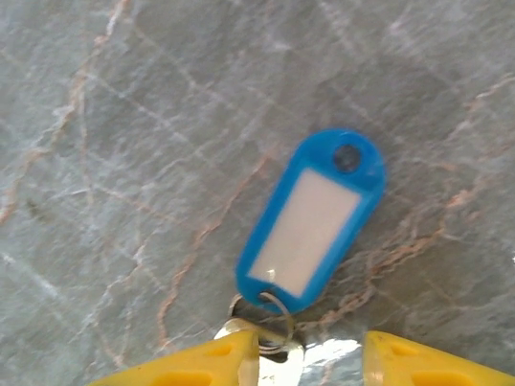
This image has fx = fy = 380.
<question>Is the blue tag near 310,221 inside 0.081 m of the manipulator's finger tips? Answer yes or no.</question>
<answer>yes</answer>
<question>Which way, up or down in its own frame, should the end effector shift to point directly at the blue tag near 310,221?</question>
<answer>up</answer>
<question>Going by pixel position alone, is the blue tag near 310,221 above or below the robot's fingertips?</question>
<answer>above</answer>
